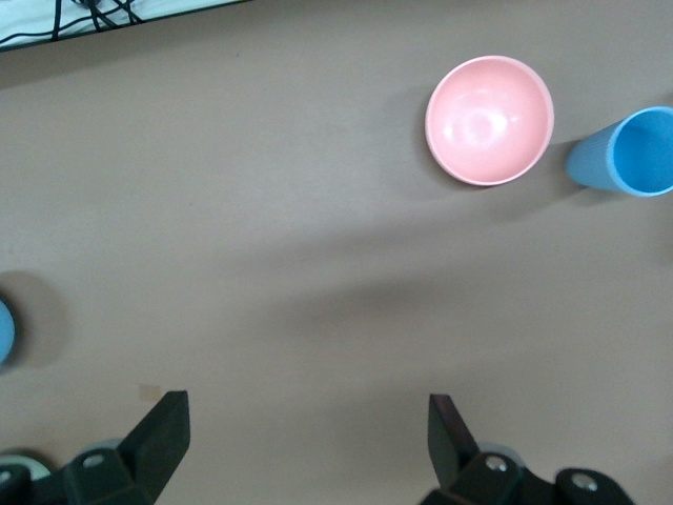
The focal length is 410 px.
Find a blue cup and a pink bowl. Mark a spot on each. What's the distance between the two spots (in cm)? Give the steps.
Blue cup: at (627, 158), depth ~ 46.4 cm
Pink bowl: at (489, 116), depth ~ 47.6 cm
Gap across the image ~ 16.3 cm
Depth gap = 47.6 - 46.4 = 1.2 cm
Total distance = sqrt(gap across the image**2 + depth gap**2) = sqrt(16.3**2 + 1.2**2) = 16.3 cm
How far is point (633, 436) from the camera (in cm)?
54.1
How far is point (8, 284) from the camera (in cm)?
53.6
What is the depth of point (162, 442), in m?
0.127
